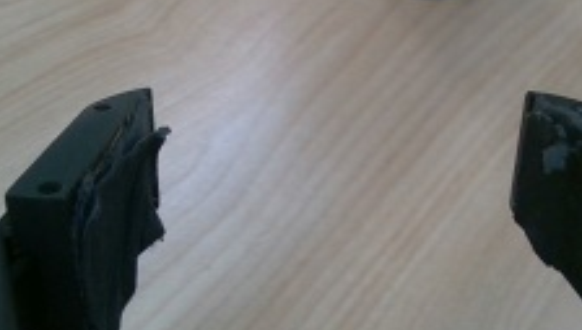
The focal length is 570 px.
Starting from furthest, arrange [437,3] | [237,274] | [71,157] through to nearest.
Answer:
[437,3]
[237,274]
[71,157]

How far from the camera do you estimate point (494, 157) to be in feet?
0.709

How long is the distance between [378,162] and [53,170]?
145 millimetres

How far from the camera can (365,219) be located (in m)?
0.194

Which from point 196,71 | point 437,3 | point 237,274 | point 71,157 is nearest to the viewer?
point 71,157

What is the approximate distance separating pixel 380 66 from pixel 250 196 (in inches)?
3.01

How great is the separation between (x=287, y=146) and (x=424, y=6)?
94 mm

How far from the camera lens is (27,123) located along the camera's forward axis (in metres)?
0.182

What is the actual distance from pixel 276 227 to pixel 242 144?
0.031 m

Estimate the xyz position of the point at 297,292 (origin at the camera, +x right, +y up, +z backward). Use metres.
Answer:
(0.002, -0.039, -0.180)

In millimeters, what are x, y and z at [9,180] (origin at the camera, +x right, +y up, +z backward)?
(-88, -5, -174)

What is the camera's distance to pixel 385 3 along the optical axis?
235 millimetres

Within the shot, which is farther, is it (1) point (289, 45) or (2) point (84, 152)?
(1) point (289, 45)

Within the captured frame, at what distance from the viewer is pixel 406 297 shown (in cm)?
18.7

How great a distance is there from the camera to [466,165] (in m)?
0.212

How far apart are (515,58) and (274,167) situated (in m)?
0.120

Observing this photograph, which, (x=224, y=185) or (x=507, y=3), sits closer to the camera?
(x=224, y=185)

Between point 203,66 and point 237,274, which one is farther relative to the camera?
point 203,66

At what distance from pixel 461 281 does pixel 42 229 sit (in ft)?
0.507

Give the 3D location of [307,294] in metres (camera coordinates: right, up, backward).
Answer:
(0.005, -0.040, -0.180)

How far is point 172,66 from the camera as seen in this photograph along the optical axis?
20.2cm

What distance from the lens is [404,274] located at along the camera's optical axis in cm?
19.0

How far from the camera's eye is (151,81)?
19.8 cm
